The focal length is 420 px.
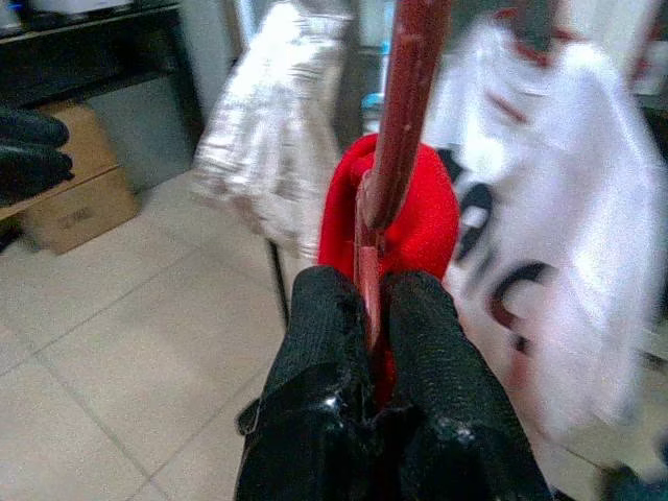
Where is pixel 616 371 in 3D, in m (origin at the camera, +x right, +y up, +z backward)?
(0.212, -0.091, -0.307)

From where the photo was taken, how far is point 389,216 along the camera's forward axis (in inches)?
3.14

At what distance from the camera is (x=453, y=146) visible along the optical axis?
1.578 feet

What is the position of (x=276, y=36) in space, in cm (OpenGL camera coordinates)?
(-5.6, 22.4, -44.3)

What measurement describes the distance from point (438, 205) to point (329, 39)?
45.9cm

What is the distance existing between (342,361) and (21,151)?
16.2cm

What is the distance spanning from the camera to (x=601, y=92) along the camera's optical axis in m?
0.285

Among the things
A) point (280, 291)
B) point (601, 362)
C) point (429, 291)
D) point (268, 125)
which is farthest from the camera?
point (280, 291)

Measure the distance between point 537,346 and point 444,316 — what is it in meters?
0.312

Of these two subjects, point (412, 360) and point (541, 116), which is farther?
point (541, 116)

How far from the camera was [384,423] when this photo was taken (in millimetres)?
62

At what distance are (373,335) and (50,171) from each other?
0.539ft

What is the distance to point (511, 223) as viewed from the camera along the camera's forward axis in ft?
1.263

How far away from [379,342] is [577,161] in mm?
300

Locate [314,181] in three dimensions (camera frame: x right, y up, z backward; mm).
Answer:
(-15, 69, -439)

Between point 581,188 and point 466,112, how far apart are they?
0.613 feet

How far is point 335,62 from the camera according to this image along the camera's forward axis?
1.605 feet

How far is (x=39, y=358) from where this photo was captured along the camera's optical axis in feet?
3.706

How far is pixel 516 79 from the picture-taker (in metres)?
0.387

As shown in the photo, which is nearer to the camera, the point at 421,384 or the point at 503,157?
the point at 421,384

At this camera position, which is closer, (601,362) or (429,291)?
(429,291)

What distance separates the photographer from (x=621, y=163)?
273 mm

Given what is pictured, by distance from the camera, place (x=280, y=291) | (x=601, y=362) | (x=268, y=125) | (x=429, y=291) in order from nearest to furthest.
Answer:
(x=429, y=291), (x=601, y=362), (x=268, y=125), (x=280, y=291)
